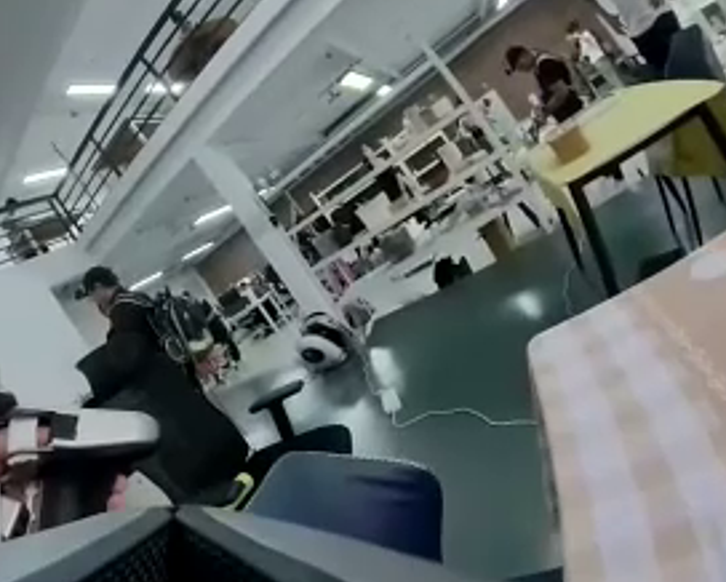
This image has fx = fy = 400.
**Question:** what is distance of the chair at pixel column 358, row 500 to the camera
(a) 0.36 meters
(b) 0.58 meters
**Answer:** (b) 0.58 meters

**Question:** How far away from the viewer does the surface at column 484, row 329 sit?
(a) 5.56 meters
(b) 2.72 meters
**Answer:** (b) 2.72 meters

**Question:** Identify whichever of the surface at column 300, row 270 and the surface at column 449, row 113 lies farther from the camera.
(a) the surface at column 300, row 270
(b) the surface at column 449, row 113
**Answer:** (a) the surface at column 300, row 270

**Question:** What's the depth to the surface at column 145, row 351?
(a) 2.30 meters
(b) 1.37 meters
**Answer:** (b) 1.37 meters

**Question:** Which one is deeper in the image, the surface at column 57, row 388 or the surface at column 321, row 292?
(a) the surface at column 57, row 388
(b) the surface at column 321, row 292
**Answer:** (b) the surface at column 321, row 292

